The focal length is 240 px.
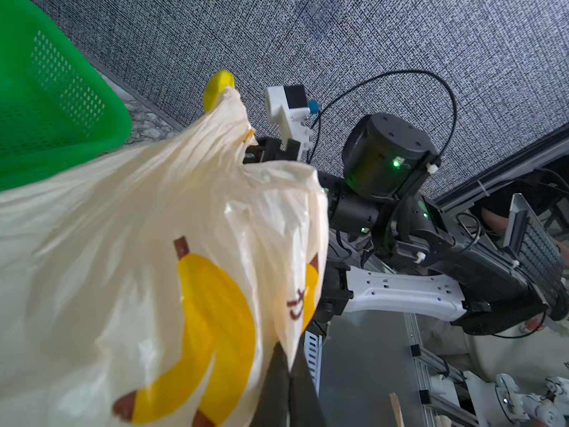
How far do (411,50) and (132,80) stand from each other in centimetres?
59.3

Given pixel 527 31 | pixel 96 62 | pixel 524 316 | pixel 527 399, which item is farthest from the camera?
pixel 527 399

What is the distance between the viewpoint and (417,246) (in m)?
0.255

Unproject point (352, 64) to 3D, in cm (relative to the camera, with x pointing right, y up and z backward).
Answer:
(13.5, 27.6, -47.9)

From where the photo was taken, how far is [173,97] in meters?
0.563

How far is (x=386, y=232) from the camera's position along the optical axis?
0.811 ft

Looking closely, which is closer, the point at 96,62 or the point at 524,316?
the point at 524,316

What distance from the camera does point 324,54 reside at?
1.557ft

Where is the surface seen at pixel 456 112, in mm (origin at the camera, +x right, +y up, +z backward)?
(326, 179, -458)

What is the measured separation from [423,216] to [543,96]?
462mm

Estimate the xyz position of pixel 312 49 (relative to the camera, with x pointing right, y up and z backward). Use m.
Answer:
(0.054, 0.300, -0.471)

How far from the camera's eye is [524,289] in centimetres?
32.8

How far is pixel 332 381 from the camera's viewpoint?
0.472m

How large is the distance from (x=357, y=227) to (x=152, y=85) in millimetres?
564

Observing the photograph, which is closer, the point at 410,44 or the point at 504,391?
the point at 410,44

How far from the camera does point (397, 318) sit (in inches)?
29.51

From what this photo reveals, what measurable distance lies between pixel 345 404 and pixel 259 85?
639 millimetres

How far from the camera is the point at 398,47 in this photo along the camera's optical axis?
452mm

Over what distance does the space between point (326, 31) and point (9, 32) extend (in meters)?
0.490

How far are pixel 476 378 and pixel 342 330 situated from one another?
631 mm

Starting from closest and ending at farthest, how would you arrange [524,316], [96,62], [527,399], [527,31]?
[524,316] < [527,31] < [96,62] < [527,399]

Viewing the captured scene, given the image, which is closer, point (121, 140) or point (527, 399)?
point (121, 140)

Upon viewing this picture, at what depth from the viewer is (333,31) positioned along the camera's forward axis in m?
0.450
